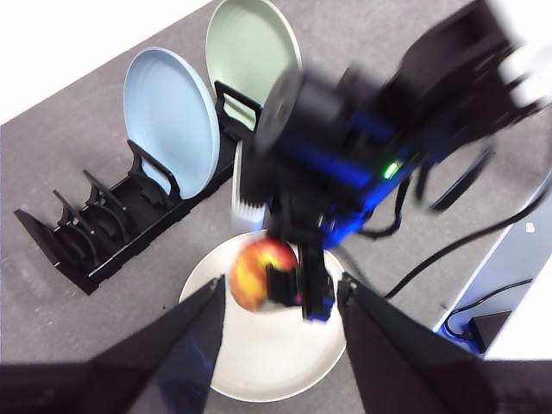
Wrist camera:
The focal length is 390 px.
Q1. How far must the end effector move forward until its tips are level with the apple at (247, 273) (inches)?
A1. 5.0 inches

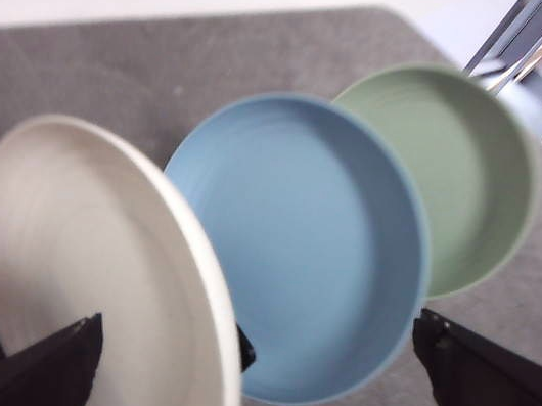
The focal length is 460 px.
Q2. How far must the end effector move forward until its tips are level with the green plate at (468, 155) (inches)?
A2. 10.4 inches

